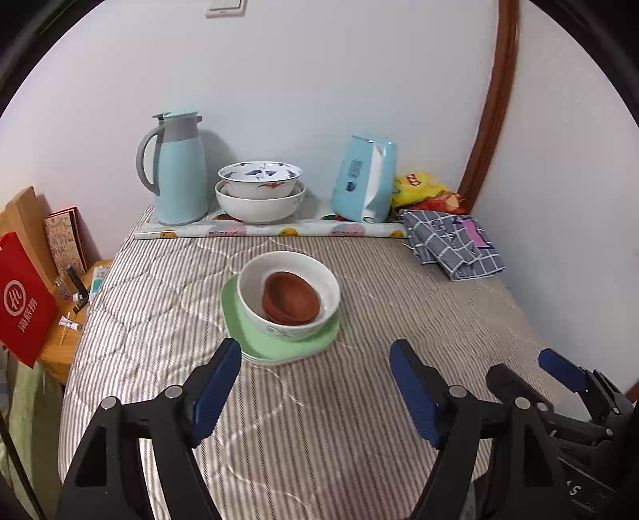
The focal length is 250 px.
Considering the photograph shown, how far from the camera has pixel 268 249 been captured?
0.454 meters

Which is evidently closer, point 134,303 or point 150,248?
point 134,303

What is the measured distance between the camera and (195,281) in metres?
0.371

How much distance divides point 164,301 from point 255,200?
0.237 m

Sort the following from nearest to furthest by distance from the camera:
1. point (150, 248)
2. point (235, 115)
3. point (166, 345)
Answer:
point (166, 345), point (150, 248), point (235, 115)

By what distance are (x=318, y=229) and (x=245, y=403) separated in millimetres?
359

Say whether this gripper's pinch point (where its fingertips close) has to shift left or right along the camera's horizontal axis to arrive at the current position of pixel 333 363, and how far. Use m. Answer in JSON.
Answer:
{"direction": "right", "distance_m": 0.024}

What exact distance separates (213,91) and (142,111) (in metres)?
0.186

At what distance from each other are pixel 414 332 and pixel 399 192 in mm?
397

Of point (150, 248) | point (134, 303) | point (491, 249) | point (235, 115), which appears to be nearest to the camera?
point (134, 303)

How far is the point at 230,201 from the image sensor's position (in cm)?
43.0

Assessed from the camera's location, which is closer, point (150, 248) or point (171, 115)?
point (171, 115)

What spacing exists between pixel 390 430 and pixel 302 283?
21.7 cm

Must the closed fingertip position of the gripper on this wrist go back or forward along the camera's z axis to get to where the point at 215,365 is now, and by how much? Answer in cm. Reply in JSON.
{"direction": "back", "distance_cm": 4.0}

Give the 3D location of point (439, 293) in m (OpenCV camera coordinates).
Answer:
(0.242, 0.031, 0.438)

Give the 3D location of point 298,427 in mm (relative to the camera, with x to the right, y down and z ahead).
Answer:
(-19, 166, 236)

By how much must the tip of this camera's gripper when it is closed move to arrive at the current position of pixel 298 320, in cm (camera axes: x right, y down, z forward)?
(-1.8, 1.3, 14.1)

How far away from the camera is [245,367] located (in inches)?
11.12

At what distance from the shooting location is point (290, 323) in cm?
27.1

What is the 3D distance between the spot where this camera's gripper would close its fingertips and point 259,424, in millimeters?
174

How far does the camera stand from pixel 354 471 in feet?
0.666

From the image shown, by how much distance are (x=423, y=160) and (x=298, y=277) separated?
601 mm

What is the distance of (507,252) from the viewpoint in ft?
1.966

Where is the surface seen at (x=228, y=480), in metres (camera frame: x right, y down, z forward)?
(-0.090, 0.208, 0.176)

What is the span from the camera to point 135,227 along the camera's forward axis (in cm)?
44.9

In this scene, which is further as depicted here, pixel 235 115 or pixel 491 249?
pixel 491 249

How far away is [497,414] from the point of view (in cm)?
6.1
